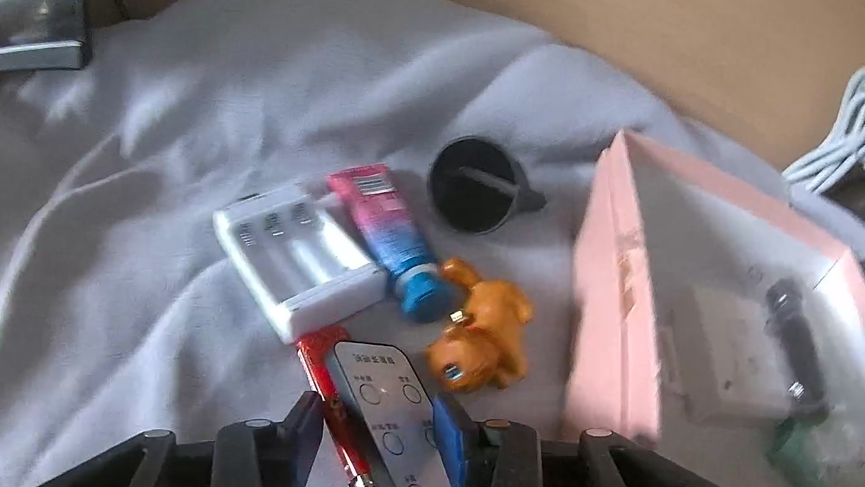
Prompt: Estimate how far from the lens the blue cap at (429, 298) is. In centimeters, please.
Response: 18.7 centimeters

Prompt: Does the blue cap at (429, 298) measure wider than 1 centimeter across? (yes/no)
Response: yes

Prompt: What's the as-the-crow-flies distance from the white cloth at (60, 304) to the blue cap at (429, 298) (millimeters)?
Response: 174 millimeters

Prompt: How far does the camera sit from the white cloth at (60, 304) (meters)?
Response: 0.186 meters

